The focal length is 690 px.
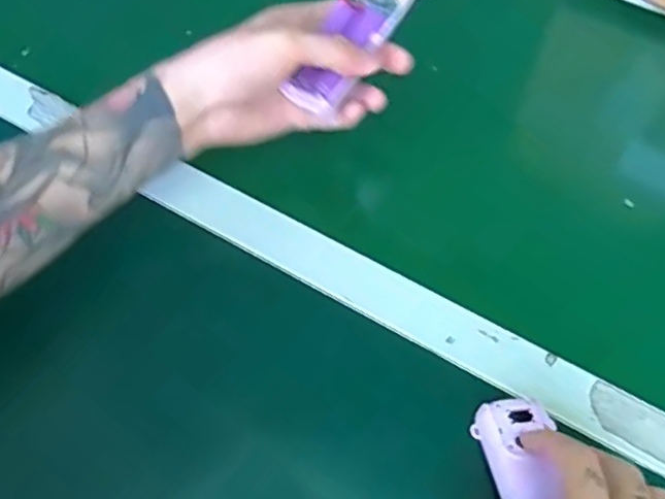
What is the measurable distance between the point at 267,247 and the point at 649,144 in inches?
18.56

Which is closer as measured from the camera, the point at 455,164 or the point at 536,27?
the point at 536,27

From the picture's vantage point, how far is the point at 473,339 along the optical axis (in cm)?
44.7

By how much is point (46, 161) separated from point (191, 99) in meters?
0.096

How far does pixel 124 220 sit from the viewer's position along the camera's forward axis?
1.505 ft

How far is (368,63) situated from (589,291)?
62.2 centimetres

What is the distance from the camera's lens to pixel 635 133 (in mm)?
736

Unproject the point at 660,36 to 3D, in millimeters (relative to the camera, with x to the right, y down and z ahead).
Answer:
(296, -193, 669)

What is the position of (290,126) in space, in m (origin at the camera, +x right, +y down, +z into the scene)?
(-0.031, -0.083, 0.468)

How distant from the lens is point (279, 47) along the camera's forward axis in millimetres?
409

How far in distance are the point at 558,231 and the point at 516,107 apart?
0.185 meters

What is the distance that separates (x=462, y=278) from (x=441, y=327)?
0.566 meters

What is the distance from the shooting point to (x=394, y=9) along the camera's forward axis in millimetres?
456

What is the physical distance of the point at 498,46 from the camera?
779 mm

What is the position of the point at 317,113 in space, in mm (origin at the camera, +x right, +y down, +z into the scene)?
(-13, -90, 465)

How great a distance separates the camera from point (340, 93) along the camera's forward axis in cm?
45.6

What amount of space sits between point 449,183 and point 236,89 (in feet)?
1.861

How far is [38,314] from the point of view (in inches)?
17.60

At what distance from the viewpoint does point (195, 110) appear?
414 millimetres
